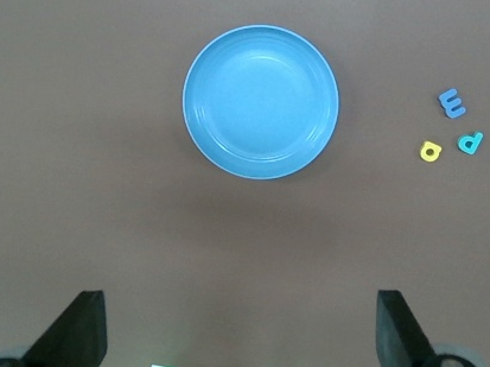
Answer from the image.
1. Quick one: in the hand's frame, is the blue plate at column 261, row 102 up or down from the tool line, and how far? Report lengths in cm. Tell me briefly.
Shift 5.4 centimeters up.
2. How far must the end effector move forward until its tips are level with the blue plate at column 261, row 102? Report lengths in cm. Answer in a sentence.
The fingertips would draw level with the blue plate at column 261, row 102 after a forward move of 44.2 centimeters.
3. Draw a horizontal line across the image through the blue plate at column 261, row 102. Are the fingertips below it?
Yes.
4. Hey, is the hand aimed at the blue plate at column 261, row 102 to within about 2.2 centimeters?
no
